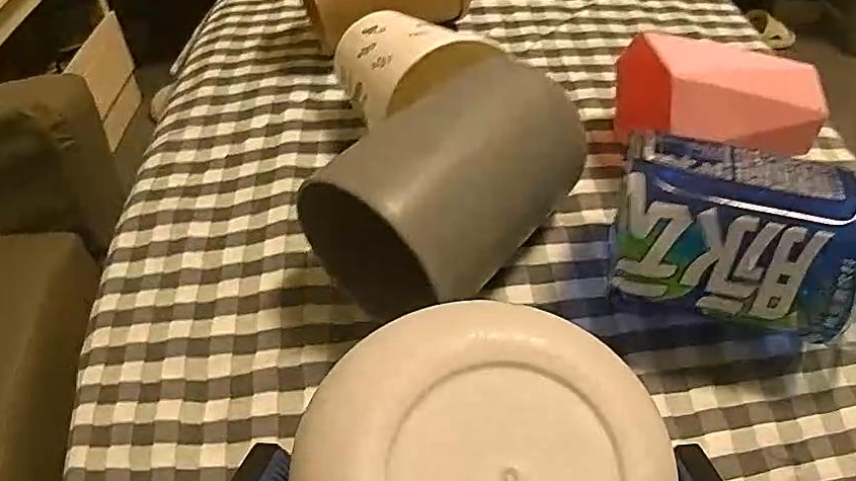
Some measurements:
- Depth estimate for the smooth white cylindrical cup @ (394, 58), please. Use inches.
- I'd say 10 in.
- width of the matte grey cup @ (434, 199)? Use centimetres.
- roughly 7 cm
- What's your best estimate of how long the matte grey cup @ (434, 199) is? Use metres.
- My estimate is 0.12 m.
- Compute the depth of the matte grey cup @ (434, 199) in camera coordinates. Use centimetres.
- I'd estimate 20 cm.
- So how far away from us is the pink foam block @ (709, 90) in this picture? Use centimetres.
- 25 cm, roughly.
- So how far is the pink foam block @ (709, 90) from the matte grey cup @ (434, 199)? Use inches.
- ~5 in
